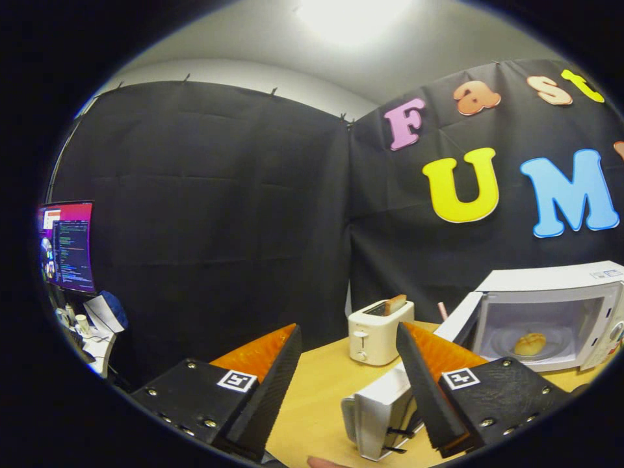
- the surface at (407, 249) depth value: 31.6 in.
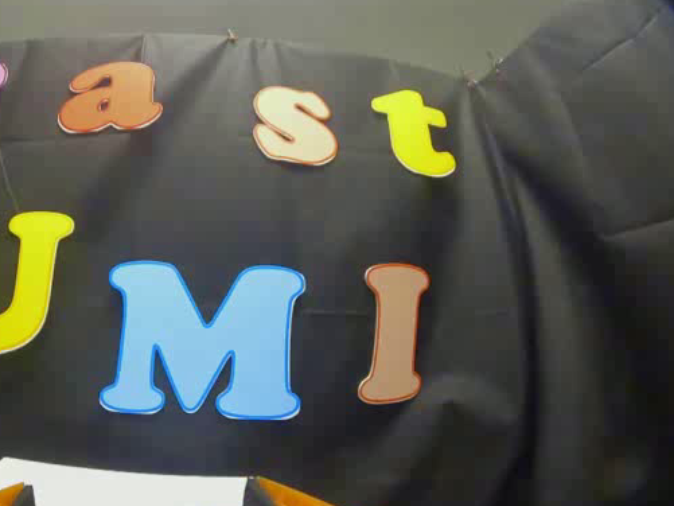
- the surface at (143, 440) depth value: 23.7 in.
